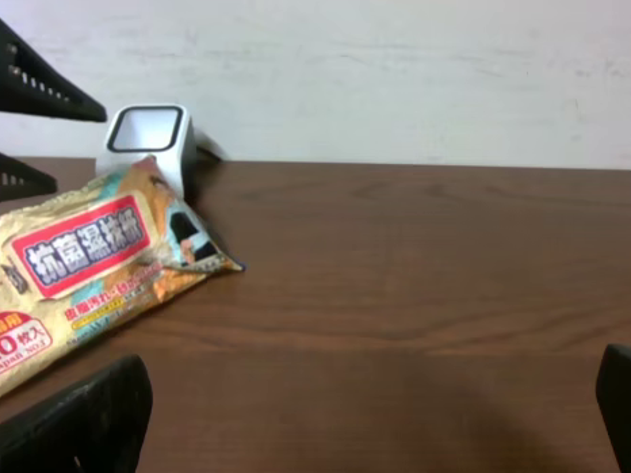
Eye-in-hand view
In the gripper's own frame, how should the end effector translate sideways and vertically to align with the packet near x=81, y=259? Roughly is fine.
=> 20 cm left, then 8 cm down
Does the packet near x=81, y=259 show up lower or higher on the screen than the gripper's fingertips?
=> higher
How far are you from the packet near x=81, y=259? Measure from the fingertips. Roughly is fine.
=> ~30 cm
